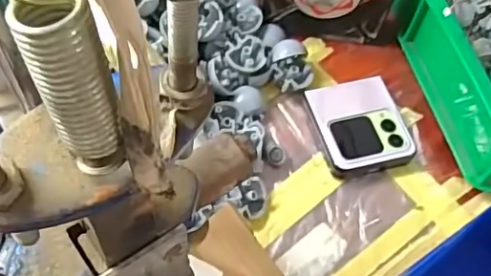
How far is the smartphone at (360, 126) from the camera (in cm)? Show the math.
Edge pixels: (345, 82), (379, 170)
True size parallel to the image plane ≈ 8.5 cm
Size in the image = sqrt((379 - 345)^2 + (170 - 82)^2) = 94 px
Focal length ≈ 560 px
Distance from the camera = focal length * true size / size in the image = 560 * 8.5 / 94 = 50.6 cm
